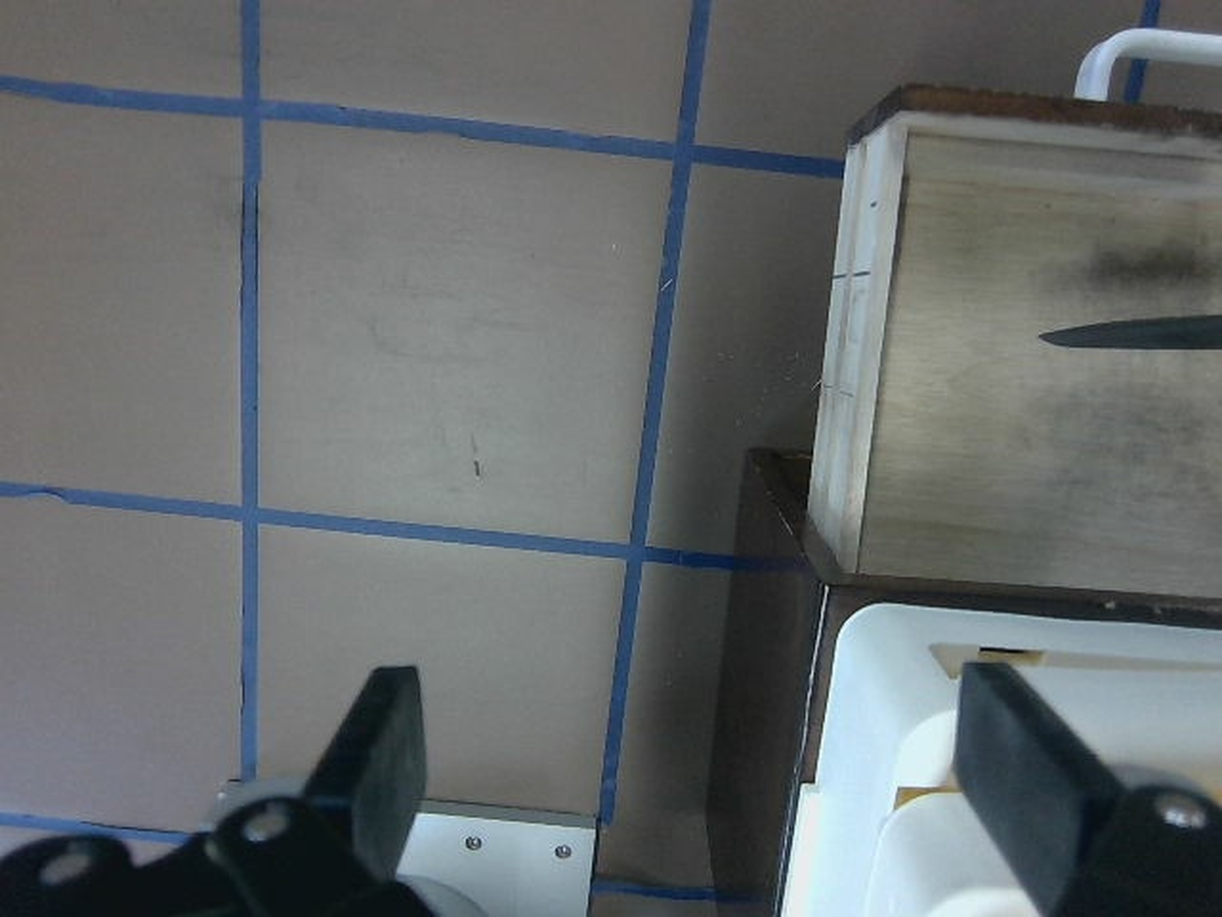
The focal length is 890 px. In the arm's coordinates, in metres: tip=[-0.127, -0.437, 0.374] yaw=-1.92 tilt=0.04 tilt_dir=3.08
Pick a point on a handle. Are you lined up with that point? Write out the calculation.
Handle: at (1169, 46)
Spot straight below the gripper: (653, 367)
Error right in the image ≈ 0.199 m
Error up in the image ≈ 0.143 m
Image right, in the arm's axes = (cos(yaw), sin(yaw)) = (cos(-1.92), sin(-1.92)) = (-0.342, -0.940)
Image up, in the arm's axes = (-sin(yaw), cos(yaw)) = (0.940, -0.342)
Move = error right · image right + error up · image up = 0.199 · (-0.342, -0.940) + 0.143 · (0.940, -0.342) = (0.066, -0.236) m
Goal = tip + move = (-0.127, -0.437) + (0.066, -0.236) = (-0.061, -0.673) m
Length of the move = √(0.066² + (-0.236)²) = 0.245 m
Lined up (within 0.02 m)? 0.245 ≥ 0.02, so no
